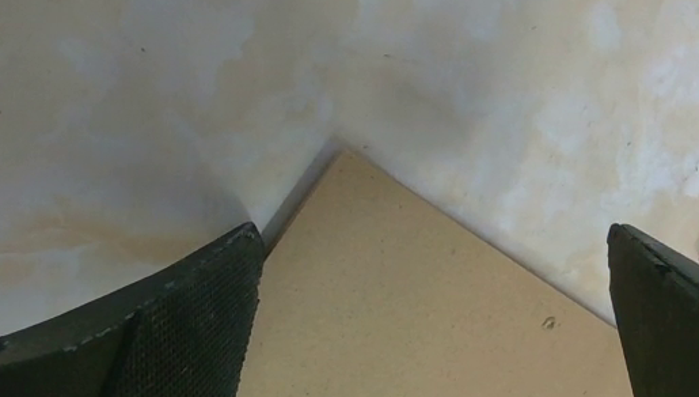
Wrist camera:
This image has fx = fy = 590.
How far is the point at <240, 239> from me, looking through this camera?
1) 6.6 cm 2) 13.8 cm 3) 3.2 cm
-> 2
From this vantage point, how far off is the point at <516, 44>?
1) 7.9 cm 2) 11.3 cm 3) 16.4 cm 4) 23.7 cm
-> 3
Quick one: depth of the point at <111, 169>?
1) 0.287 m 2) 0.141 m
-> 2
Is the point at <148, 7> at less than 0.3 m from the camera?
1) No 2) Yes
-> 2
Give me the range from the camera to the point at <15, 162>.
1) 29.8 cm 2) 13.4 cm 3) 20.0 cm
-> 2
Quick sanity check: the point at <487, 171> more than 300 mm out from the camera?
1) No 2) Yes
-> 1
